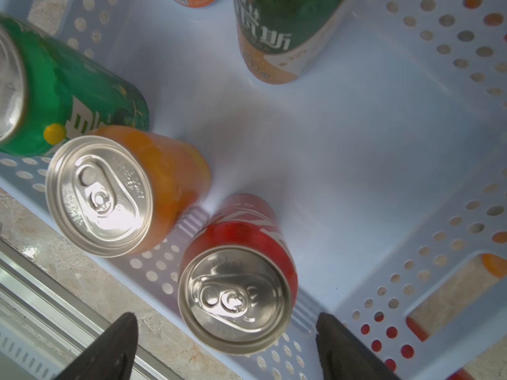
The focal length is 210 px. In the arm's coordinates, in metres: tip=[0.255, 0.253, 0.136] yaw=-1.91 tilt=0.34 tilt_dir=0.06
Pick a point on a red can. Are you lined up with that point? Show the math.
Red can: at (237, 276)
Going straight down, the gripper lands at: (230, 309)
Error right in the picture ≈ 0.003 m
Error up in the picture ≈ 0.017 m
Picture right, in the arm's axes = (cos(yaw), sin(yaw)) = (cos(-1.91), sin(-1.91)) = (-0.333, -0.943)
Picture up, in the arm's axes = (-sin(yaw), cos(yaw)) = (0.943, -0.333)
Move = error right · picture right + error up · picture up = 0.003 · (-0.333, -0.943) + 0.017 · (0.943, -0.333) = (0.015, -0.008) m
New position = tip + move = (0.255, 0.253) + (0.015, -0.008) = (0.270, 0.245) m
Length of the move = √(0.015² + (-0.008)²) = 0.017 m
Lined up (within 0.02 m)? 0.017 < 0.02, so yes
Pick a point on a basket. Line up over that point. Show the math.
Basket: at (474, 98)
Going straight down, the gripper lands at: (230, 309)
Error right in the picture ≈ 0.168 m
Error up in the picture ≈ 0.111 m
Picture right, in the arm's axes = (cos(yaw), sin(yaw)) = (cos(-1.91), sin(-1.91)) = (-0.333, -0.943)
Picture up, in the arm's axes = (-sin(yaw), cos(yaw)) = (0.943, -0.333)
Move = error right · picture right + error up · picture up = 0.168 · (-0.333, -0.943) + 0.111 · (0.943, -0.333) = (0.049, -0.195) m
New position = tip + move = (0.255, 0.253) + (0.049, -0.195) = (0.304, 0.058) m
Length of the move = √(0.049² + (-0.195)²) = 0.201 m
Lined up before the move (within 0.02 m)? 0.201 ≥ 0.02, so no
